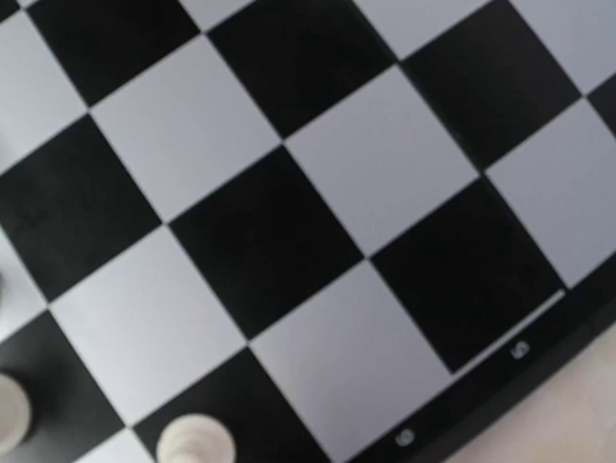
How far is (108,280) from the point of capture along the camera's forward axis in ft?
0.487

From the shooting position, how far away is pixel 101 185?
0.150m

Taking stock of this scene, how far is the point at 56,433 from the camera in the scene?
14.4cm

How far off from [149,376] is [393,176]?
0.068m

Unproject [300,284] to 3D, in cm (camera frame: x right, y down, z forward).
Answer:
(-0.2, 1.1, 15.0)

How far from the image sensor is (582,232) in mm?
154

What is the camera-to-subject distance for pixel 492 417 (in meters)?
0.149

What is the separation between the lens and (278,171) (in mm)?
152

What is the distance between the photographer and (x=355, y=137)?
0.154 meters

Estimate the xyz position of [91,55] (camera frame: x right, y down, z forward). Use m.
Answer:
(-0.050, -0.040, 0.154)

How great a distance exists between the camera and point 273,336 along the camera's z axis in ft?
0.487

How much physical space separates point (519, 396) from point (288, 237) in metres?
0.062

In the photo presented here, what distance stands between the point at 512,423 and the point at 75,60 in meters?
0.135

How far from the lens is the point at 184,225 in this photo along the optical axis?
5.92 inches

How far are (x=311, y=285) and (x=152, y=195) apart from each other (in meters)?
0.040

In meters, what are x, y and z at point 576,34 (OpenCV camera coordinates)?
(0.065, -0.047, 0.159)

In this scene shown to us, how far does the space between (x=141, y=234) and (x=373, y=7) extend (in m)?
0.074

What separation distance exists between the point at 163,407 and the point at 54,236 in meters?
0.044
